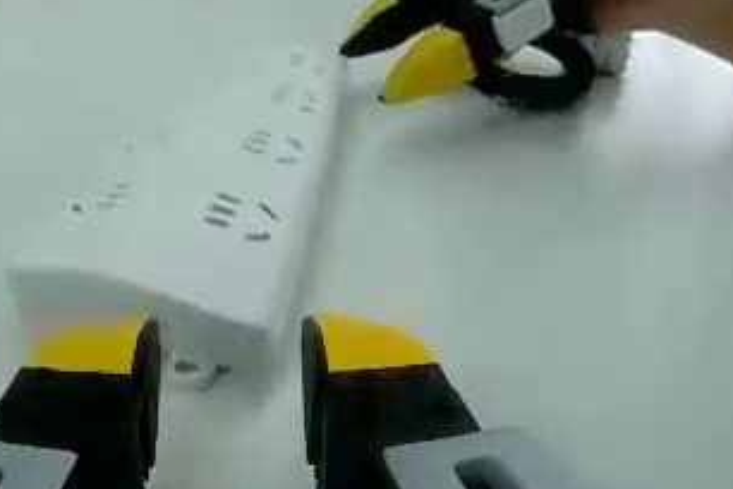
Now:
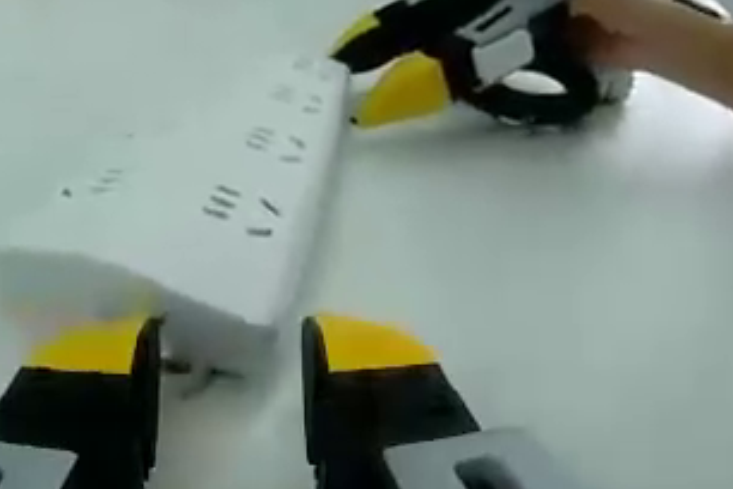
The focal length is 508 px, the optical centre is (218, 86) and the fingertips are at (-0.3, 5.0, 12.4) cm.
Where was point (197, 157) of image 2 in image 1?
[199, 163]
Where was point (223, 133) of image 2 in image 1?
[223, 136]
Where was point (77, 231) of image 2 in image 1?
[88, 247]
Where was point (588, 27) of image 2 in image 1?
out of view
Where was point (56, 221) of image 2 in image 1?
[67, 237]
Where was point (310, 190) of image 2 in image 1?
[305, 191]
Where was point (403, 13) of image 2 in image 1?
out of view
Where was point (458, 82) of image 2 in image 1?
[481, 53]
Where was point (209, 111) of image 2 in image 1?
[208, 115]
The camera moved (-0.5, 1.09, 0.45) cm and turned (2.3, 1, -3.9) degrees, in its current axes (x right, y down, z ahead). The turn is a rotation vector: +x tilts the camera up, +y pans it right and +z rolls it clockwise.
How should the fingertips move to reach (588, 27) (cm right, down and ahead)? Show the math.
In image 1: out of view, so can't triangulate
Estimated depth ≈ 24.5 cm
Right of the camera ≈ 22.3 cm
Down from the camera ≈ -3.6 cm
From the fingertips = (right, down, depth) - fingertips = (22.3, -3.6, 24.5) - (-0.3, 5.0, 12.4) = (22.6, -8.6, 12.1) cm
Is that point where the fingertips would close? no
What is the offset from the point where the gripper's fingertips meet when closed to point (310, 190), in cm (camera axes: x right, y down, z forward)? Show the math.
In image 1: (305, 191)
Lens distortion: small
Corrected for the turn = (305, 191) rotated by (-2.3, -1, 3.9) degrees = (289, 218)
Shift in y = 218 - 190 = 28 px
Pixels from centre = 218 - 86 = 132 px
Depth = (focal length * move down - pixels from centre * move ahead) / shift = (508 * 1.09 - 132 * 0.45) / 28 = (553.72 - 59.4) / 28 = 494.32 / 28 = 17.7 cm
Right of the camera = (x - centre x) * depth / focal length = (310 - 218) * 17.7 / 508 = 3.2 cm
Down from the camera = (y - centre y) * depth / focal length = (190 - 86) * 17.7 / 508 = 3.6 cm
From the fingertips = (right, down, depth) - fingertips = (3.2, 3.6, 17.7) - (-0.3, 5.0, 12.4) = (3.5, -1.4, 5.3) cm
Is that point where the fingertips would close? no
